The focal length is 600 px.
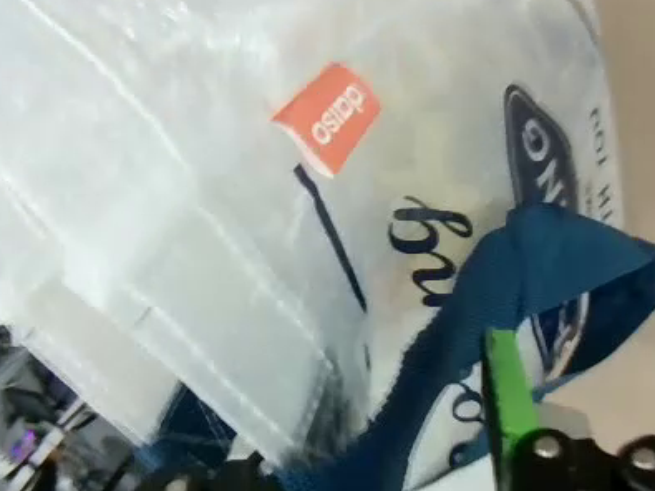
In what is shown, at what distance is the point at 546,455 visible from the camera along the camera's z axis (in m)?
0.095

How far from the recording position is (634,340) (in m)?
0.367

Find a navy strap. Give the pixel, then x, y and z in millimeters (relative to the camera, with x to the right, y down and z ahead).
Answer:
(480,327), at (36, 19, 138)

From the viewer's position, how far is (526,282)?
14.8 cm

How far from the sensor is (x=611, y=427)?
412 millimetres

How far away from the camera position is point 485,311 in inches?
5.52

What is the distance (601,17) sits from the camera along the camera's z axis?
0.925 feet
